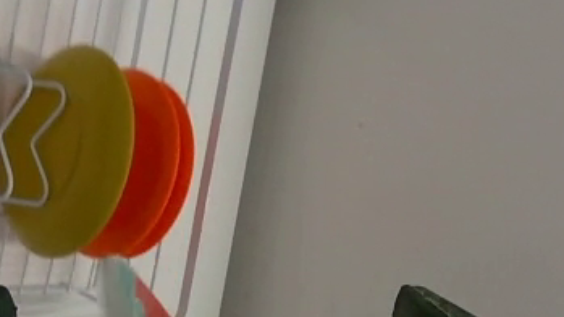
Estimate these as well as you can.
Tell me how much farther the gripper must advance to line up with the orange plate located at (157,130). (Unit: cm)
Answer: 26.1cm
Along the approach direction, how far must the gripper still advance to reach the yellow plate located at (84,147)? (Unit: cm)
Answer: 21.1cm
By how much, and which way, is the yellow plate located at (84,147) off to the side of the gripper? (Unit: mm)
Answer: left by 82mm
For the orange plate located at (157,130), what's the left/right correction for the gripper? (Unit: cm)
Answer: left by 4.2cm
